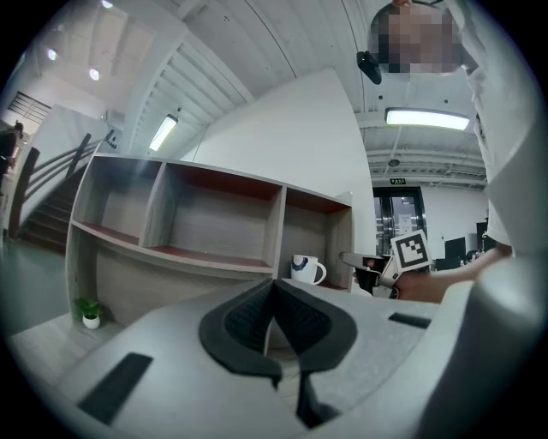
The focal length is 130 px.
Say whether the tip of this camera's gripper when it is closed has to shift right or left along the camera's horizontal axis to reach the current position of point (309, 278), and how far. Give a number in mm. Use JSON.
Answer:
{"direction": "right", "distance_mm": 95}

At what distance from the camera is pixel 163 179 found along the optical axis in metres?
0.248

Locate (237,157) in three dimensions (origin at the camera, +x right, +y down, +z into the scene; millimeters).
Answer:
(-306, -513, 1036)

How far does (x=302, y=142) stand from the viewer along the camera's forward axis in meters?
0.738

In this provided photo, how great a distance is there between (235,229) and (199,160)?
1.574m

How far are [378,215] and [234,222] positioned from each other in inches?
132.24

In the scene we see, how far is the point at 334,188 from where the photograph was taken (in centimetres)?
58.0

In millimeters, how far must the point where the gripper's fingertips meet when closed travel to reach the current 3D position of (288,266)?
349

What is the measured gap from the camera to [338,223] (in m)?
0.446

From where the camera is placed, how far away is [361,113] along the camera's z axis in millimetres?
1247

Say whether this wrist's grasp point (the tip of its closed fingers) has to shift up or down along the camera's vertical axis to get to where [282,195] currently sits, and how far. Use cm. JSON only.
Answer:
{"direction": "up", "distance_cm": 10.8}

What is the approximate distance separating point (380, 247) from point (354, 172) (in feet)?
9.436

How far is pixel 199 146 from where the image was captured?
1.642 meters

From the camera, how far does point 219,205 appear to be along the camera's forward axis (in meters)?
0.398

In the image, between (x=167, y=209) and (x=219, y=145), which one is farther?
(x=219, y=145)

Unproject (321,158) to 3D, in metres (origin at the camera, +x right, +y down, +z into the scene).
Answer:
(0.267, -0.322, 0.650)

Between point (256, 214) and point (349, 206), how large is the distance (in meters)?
0.320

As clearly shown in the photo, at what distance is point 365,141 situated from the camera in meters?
1.713

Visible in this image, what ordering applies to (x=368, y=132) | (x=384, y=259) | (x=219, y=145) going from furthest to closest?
1. (x=368, y=132)
2. (x=219, y=145)
3. (x=384, y=259)

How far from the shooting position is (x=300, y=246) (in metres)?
0.461

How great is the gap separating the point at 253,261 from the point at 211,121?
2.359 meters

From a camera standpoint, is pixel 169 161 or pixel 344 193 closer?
pixel 169 161

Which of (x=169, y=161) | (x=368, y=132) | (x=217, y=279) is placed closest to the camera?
(x=169, y=161)

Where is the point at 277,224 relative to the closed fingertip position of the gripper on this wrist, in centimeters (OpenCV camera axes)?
(0.4, -3.5, 20.4)

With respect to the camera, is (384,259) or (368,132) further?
(368,132)

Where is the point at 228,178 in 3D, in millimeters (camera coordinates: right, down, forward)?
(-121, -102, 328)

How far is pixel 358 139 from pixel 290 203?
564 millimetres
